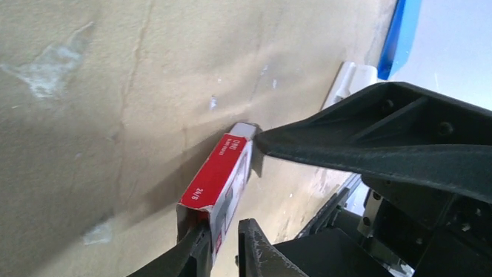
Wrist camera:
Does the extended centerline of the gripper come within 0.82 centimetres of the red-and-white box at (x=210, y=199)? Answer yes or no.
No
